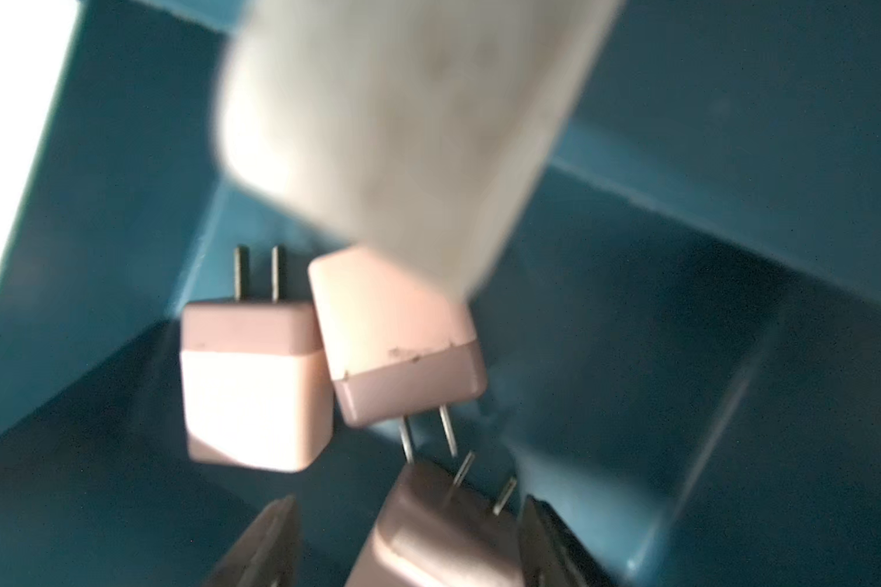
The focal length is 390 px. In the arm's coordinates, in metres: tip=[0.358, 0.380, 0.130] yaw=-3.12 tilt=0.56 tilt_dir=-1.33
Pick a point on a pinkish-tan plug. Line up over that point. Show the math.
Pinkish-tan plug: pixel (258, 395)
Where the gripper would land: (418, 505)
Offset right in the image ≈ -0.043 m
Offset up in the image ≈ 0.027 m
Image right, in the arm's axes = (cos(yaw), sin(yaw)) = (cos(-3.12), sin(-3.12)) = (-1.000, -0.022)
Image up, in the arm's axes = (-sin(yaw), cos(yaw)) = (0.022, -1.000)
Move = offset right × image right + offset up × image up = -0.043 × (-1.000, -0.022) + 0.027 × (0.022, -1.000) = (0.044, -0.026) m
Goal = tip + move = (0.358, 0.380) + (0.044, -0.026) = (0.402, 0.354) m
Length of the move = √(0.044² + (-0.026)²) = 0.051 m
Lined up already (within 0.02 m)? 0.051 ≥ 0.02, so no
